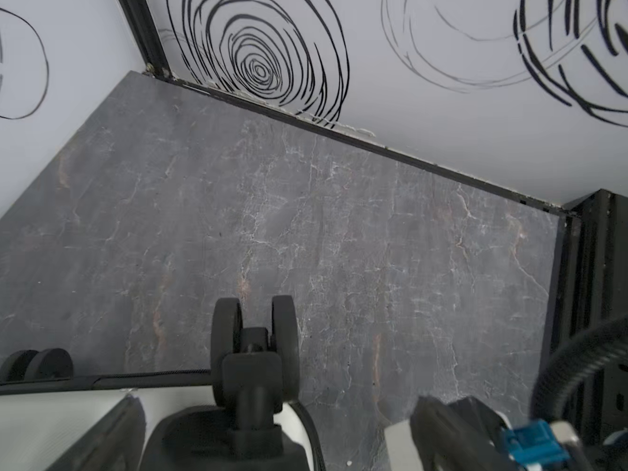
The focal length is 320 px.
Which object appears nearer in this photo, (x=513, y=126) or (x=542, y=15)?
(x=542, y=15)

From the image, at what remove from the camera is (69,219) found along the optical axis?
1.311ft

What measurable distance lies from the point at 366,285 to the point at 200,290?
203mm

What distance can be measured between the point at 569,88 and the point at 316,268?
1.095 feet

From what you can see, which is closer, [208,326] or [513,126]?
[208,326]

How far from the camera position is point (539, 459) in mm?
121

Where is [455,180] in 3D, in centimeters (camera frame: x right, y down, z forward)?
(19.6, -7.1, 47.6)

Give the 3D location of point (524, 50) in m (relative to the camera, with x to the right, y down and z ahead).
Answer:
(0.221, -0.184, 0.374)

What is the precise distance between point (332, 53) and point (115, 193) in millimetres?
360

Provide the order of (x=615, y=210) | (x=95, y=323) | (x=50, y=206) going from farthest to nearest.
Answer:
1. (x=615, y=210)
2. (x=50, y=206)
3. (x=95, y=323)

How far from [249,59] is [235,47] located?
0.03 meters

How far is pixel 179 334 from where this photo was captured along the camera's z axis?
347 millimetres

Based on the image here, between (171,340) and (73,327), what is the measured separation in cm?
12.0

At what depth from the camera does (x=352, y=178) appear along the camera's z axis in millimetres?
461

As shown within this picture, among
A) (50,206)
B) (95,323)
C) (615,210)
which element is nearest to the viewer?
(95,323)

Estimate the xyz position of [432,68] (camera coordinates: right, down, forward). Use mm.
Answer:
(145, -195, 426)

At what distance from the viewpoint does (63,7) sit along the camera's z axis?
0.39m

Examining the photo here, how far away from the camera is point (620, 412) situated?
0.34 meters

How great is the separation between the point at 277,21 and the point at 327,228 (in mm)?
290

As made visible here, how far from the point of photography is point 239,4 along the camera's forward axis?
46.3 centimetres

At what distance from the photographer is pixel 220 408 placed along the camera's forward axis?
6.11 inches

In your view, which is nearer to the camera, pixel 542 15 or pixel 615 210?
pixel 542 15

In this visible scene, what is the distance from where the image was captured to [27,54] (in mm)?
365
